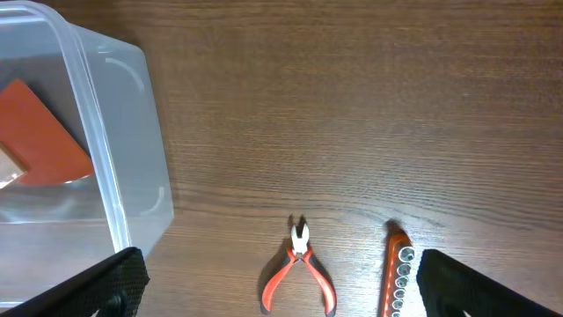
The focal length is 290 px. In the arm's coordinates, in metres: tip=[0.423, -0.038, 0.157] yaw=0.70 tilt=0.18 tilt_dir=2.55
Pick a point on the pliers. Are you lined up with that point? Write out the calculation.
Pliers: at (300, 251)
Going straight down, the gripper lands at: (289, 150)
Error right in the image ≈ 0.012 m
Error up in the image ≈ -0.098 m
Image right, in the arm's axes = (cos(yaw), sin(yaw)) = (cos(0.70), sin(0.70)) = (0.765, 0.644)
Image up, in the arm's axes = (-sin(yaw), cos(yaw)) = (-0.644, 0.765)
Move = error right * image right + error up * image up = 0.012 * (0.765, 0.644) + (-0.098) * (-0.644, 0.765) = (0.072, -0.067) m
Goal = tip + move = (0.423, -0.038) + (0.072, -0.067) = (0.495, -0.105) m
Distance to move = sqrt(0.072^2 + (-0.067)^2) = 0.098 m
Lined up (within 0.02 m)? 0.098 >= 0.02, so no
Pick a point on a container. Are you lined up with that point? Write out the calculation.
Container: at (69, 223)
Going straight down, the gripper lands at: (289, 150)
Error right in the image ≈ -0.227 m
Error up in the image ≈ -0.083 m
Image right, in the arm's axes = (cos(yaw), sin(yaw)) = (cos(0.70), sin(0.70)) = (0.765, 0.644)
Image up, in the arm's axes = (-sin(yaw), cos(yaw)) = (-0.644, 0.765)
Move = error right * image right + error up * image up = -0.227 * (0.765, 0.644) + (-0.083) * (-0.644, 0.765) = (-0.120, -0.210) m
Goal = tip + move = (0.423, -0.038) + (-0.120, -0.210) = (0.303, -0.248) m
Distance to move = sqrt((-0.120)^2 + (-0.210)^2) = 0.242 m
Lined up (within 0.02 m)? 0.242 >= 0.02, so no
